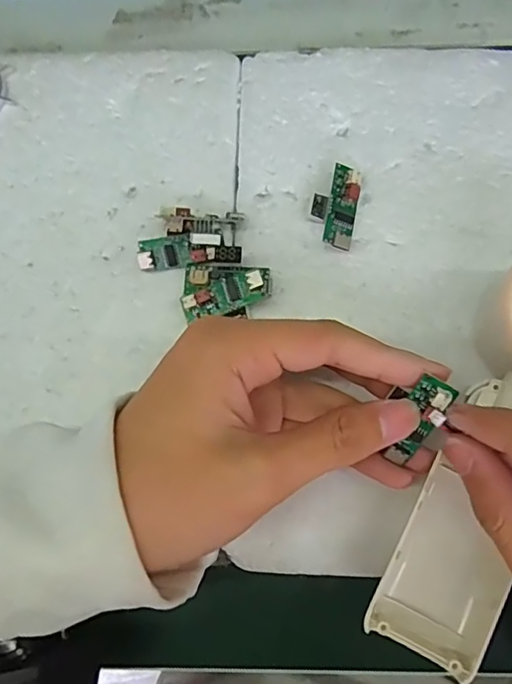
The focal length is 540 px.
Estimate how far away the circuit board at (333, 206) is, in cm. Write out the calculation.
Edge pixels: (342, 163), (327, 243)
Real size ≈ 3.8 cm
Size in pixels = √((342 − 327)² + (243 − 163)²) = 81 px
Distance = focal length × real size ÷ size in pixels = 540 × 3.8 ÷ 81 = 25.3 cm
